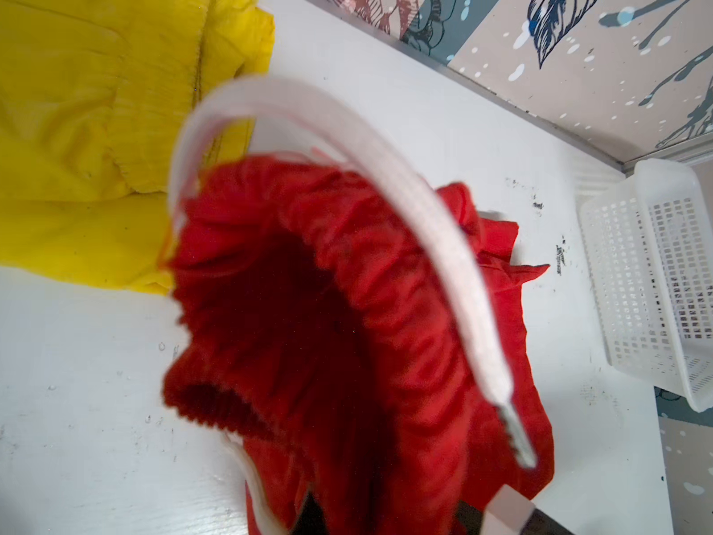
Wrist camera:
(1) How much distance separates the camera from point (642, 150), in mm? Number only.
Solution: 658
(2) How much distance separates the camera from point (565, 150), in mm? Number only.
Solution: 559
(3) How much distance separates the camera from point (615, 244), in mm? Number only.
Solution: 486
(4) How much distance separates the camera from point (82, 54), in mm? Number only.
Solution: 201
